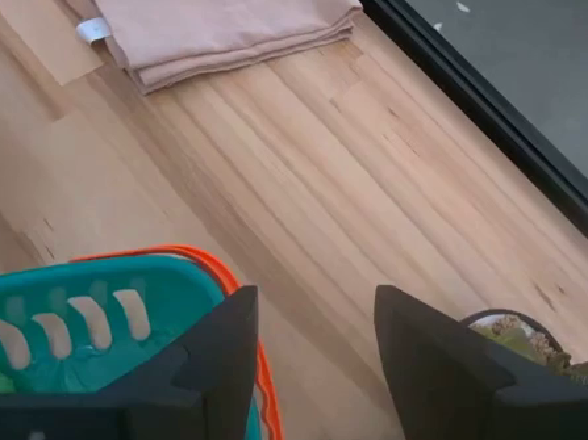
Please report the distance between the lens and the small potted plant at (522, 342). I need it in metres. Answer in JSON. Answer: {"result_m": 0.277}
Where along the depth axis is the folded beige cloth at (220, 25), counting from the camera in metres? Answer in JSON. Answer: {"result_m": 0.388}
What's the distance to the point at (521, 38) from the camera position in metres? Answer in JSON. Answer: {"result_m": 1.751}
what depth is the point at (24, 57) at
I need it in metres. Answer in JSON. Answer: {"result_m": 0.351}
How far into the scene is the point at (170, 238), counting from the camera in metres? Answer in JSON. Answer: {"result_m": 0.325}
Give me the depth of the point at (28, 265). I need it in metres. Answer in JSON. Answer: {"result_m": 0.296}
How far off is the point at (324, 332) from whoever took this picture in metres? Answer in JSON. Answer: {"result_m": 0.326}
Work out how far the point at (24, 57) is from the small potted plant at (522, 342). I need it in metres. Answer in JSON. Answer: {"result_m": 0.440}
